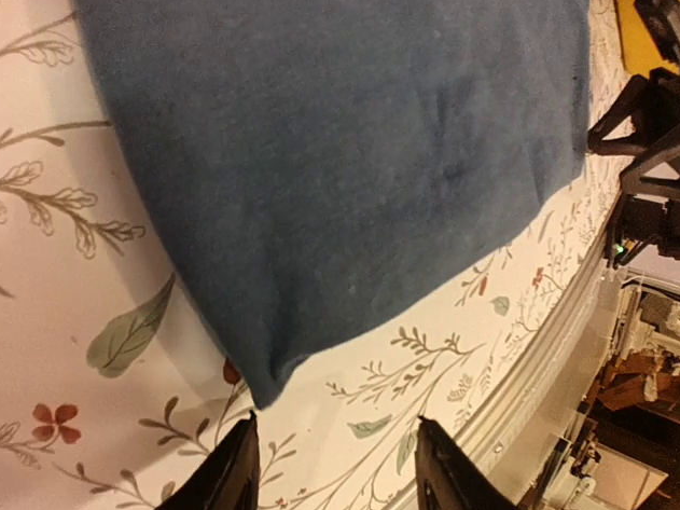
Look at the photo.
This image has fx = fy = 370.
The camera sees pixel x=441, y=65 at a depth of 10.7 cm.
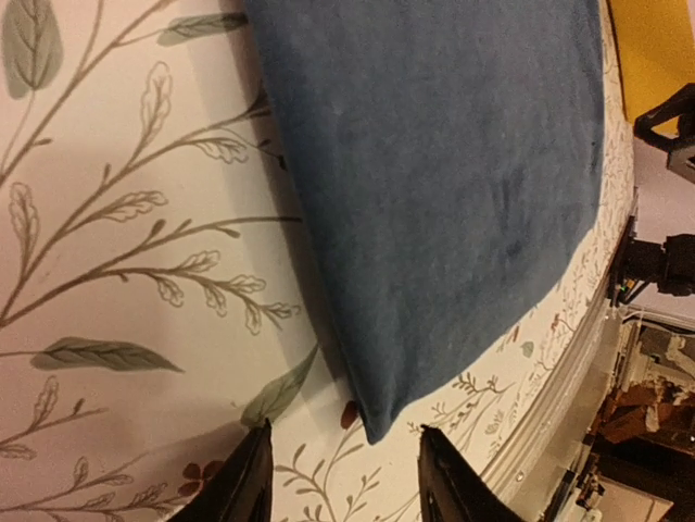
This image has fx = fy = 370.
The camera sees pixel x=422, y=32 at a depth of 9.9 cm.
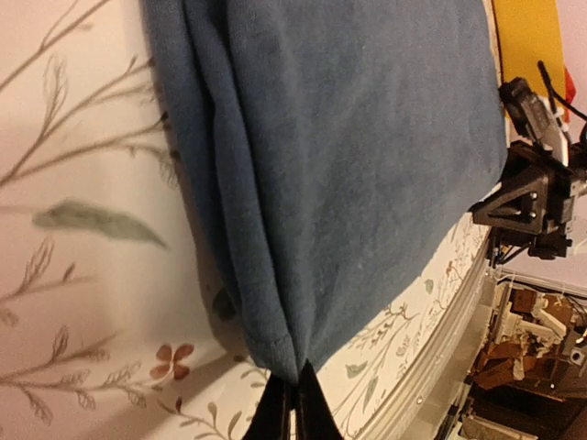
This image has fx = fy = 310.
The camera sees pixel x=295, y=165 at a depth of 8.6 cm.
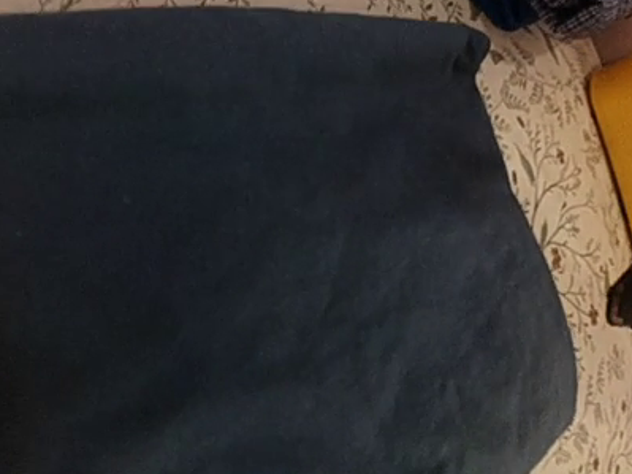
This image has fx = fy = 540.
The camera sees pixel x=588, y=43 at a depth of 52.2 cm.
